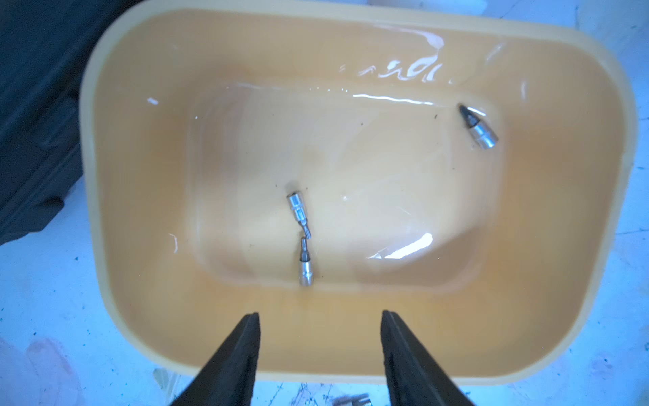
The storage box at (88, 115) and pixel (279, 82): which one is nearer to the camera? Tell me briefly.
Should be the storage box at (88, 115).
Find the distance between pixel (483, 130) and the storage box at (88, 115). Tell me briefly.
Just about 22.0 centimetres.
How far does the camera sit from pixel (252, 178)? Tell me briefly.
Estimated at 16.5 centimetres.
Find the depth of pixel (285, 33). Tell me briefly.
Approximately 11.0 centimetres.
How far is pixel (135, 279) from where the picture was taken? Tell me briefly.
Roughly 11.9 centimetres.
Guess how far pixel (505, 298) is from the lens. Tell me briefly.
It's roughly 14.8 centimetres from the lens.
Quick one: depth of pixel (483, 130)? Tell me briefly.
Somewhere near 15.7 centimetres.
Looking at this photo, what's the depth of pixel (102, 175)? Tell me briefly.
Close to 10.3 centimetres.
